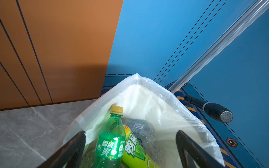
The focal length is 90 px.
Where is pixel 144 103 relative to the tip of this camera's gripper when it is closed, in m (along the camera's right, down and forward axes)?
(0.041, 0.009, 0.190)

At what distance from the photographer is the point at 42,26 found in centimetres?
21.8

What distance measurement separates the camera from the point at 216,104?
286 mm

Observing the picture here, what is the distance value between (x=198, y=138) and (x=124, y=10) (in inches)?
13.92

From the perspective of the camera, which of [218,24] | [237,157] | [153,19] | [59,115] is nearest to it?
[153,19]

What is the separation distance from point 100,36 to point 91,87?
0.229 meters

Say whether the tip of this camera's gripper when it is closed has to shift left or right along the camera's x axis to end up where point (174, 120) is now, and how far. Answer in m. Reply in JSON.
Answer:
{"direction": "right", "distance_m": 0.117}

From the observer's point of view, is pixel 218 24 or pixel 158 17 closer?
pixel 158 17

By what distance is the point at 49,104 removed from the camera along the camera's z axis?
0.411 meters

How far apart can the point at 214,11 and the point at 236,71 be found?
0.324 meters

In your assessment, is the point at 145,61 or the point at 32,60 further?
the point at 145,61

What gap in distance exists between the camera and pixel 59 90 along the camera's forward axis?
37.5 cm

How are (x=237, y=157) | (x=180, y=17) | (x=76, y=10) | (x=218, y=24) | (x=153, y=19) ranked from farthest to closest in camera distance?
(x=237, y=157) → (x=218, y=24) → (x=180, y=17) → (x=153, y=19) → (x=76, y=10)

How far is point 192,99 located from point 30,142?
607 mm

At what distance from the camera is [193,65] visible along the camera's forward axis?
0.629 meters

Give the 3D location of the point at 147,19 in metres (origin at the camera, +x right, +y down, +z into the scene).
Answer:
(0.053, -0.186, 0.300)

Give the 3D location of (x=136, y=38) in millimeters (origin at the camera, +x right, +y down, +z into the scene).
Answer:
(20, -146, 334)

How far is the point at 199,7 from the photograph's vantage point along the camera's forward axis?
336 millimetres

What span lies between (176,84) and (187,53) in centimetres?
28.9

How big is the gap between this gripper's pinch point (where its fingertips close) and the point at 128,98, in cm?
16.6

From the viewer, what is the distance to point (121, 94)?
8.70 inches

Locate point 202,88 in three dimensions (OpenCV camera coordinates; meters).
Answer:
(0.472, 0.036, 0.625)

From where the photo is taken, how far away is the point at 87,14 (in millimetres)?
234

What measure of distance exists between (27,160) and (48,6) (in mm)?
405

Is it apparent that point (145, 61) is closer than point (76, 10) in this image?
No

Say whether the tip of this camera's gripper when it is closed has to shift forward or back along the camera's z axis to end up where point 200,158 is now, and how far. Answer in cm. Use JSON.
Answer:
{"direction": "back", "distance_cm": 2.8}

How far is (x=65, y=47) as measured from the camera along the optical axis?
269 mm
